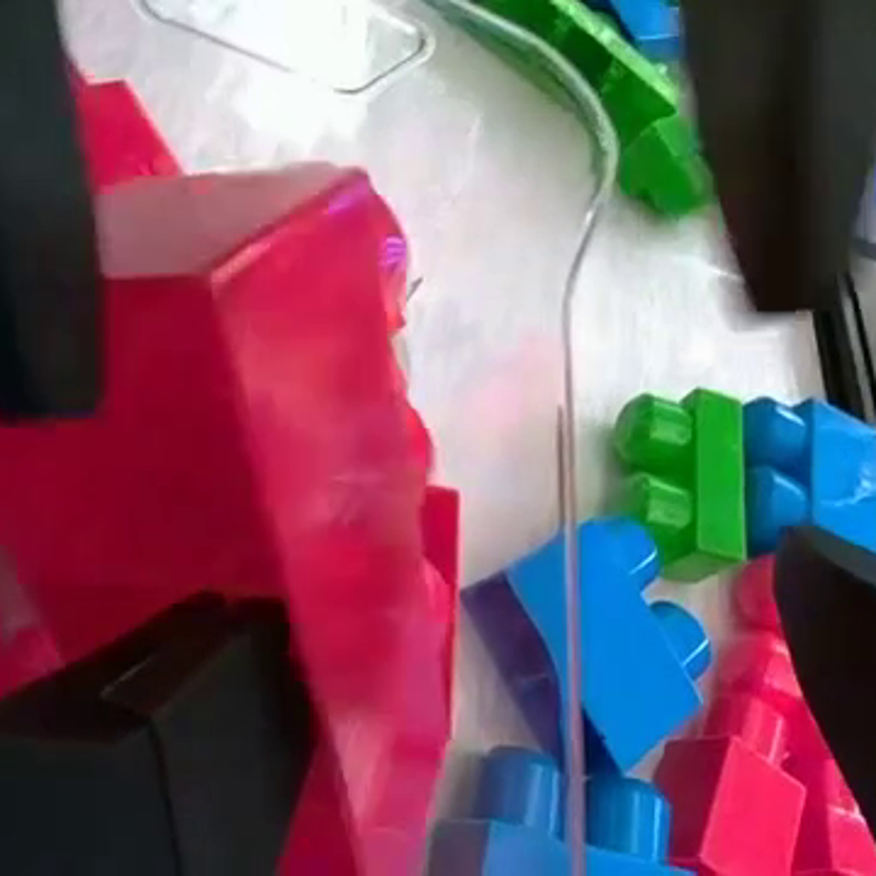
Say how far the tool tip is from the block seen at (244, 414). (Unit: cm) 5.3 cm
